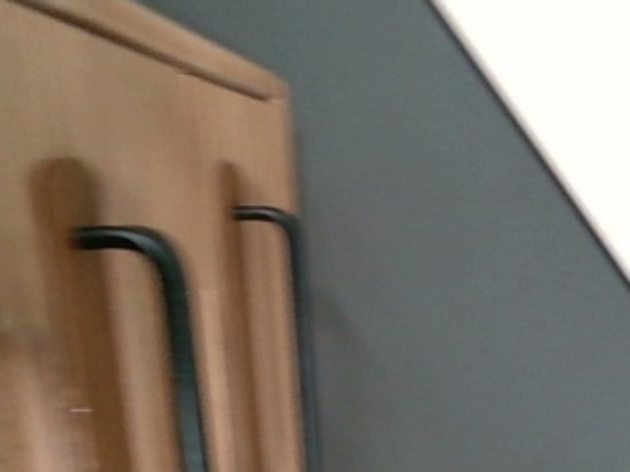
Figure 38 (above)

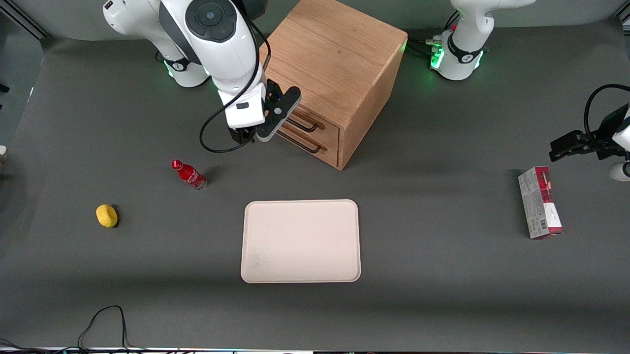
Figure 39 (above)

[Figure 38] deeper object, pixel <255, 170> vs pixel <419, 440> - Pixel <419, 440>.
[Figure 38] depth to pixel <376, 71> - 0.511m.
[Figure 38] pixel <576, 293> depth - 0.489m.
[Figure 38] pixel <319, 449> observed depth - 0.540m.
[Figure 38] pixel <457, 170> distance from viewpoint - 0.503m.
